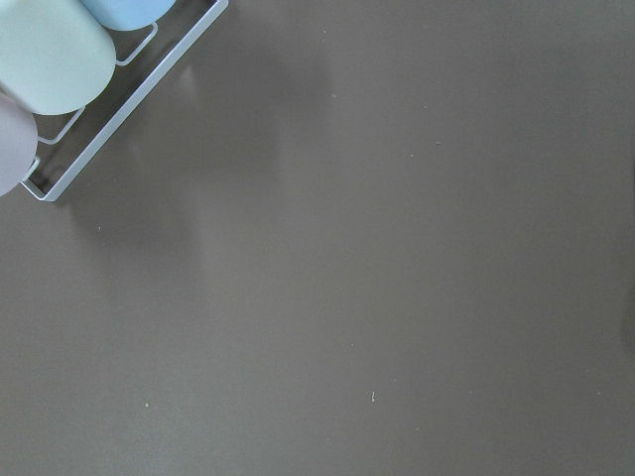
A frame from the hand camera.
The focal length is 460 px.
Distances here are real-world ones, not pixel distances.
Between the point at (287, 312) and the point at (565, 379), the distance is 8.7 inches.
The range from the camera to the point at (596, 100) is 13.9 inches.
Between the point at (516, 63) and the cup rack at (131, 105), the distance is 12.1 inches.
